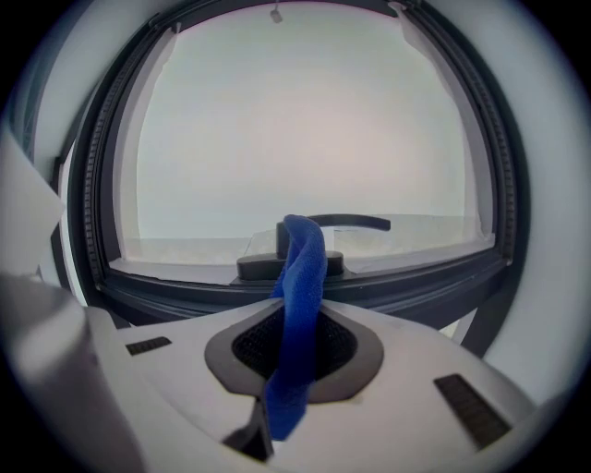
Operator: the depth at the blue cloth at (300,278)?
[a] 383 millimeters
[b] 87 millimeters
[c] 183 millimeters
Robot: [b]
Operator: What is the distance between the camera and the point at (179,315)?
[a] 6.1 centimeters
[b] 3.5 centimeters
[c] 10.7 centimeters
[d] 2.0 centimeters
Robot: [c]
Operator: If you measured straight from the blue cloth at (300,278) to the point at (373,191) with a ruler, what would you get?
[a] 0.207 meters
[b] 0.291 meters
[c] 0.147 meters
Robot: [c]
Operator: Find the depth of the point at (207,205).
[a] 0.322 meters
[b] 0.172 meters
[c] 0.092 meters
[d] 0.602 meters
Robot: [b]
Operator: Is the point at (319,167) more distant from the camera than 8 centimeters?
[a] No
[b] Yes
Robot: [b]
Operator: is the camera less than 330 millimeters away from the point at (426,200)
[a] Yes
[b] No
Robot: [a]
